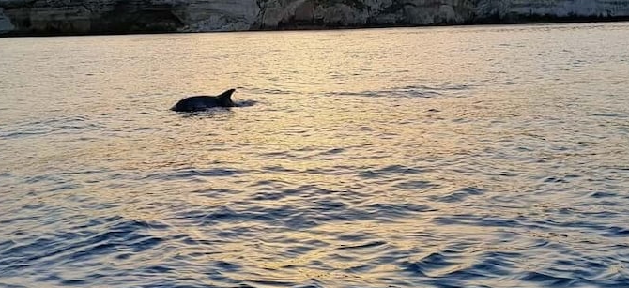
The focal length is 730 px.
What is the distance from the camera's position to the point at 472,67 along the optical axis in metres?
42.3

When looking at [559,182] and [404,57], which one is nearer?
[559,182]

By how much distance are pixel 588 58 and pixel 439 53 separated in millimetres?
14419

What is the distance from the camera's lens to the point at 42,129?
21.9 m

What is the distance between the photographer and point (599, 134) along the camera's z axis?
17655mm

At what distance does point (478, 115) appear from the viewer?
72.8ft

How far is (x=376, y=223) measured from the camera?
414 inches

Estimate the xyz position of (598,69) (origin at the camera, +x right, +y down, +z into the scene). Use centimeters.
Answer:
(1416, -369, 3681)

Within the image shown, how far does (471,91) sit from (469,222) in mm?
19818

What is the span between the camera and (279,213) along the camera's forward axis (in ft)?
37.1

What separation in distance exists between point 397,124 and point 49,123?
11.1m

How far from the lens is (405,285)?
7.95m

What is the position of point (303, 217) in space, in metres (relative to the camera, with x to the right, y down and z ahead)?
(-0.16, 1.10, 11.02)

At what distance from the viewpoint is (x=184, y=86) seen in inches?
1456

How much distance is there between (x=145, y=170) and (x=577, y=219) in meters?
8.84

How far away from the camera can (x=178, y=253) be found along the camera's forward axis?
30.9 feet

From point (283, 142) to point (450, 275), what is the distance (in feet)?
35.5

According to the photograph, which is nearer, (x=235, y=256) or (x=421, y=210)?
(x=235, y=256)

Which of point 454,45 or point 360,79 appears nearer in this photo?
point 360,79

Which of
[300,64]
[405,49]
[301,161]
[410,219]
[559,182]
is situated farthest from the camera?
[405,49]

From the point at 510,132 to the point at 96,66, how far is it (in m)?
43.4

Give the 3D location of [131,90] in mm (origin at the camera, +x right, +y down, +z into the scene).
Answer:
(-8801, -2576, 35396)

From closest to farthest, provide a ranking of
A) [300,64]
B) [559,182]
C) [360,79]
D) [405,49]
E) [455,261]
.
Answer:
[455,261] → [559,182] → [360,79] → [300,64] → [405,49]
